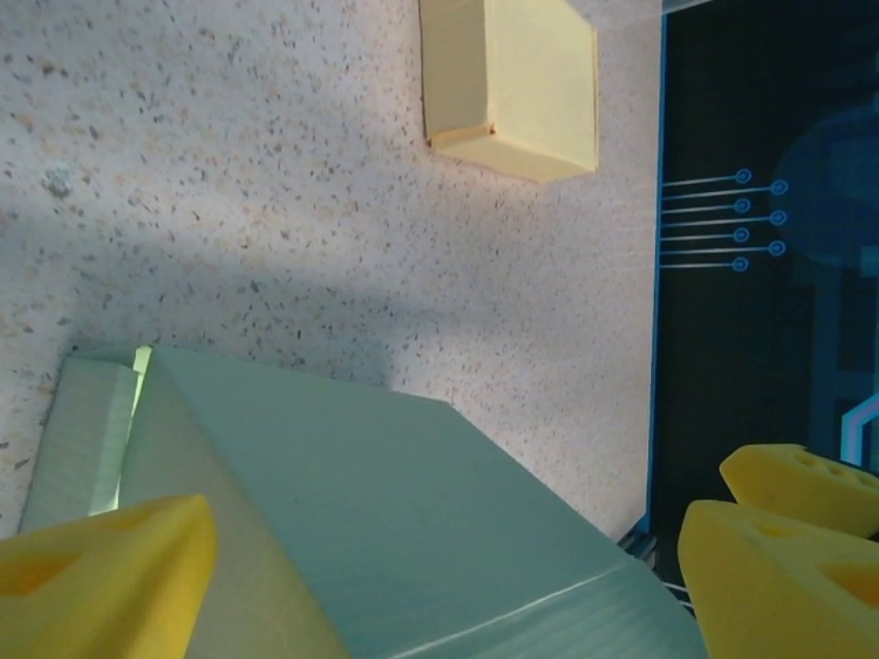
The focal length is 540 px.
up-down alignment to the yellow box located at (511, 65), tool frame ... up by 6.9 centimetres
axial distance tip to the yellow box located at (511, 65) ... 25.1 centimetres
the yellow box located at (511, 65) side relative to gripper (left/right) ... right
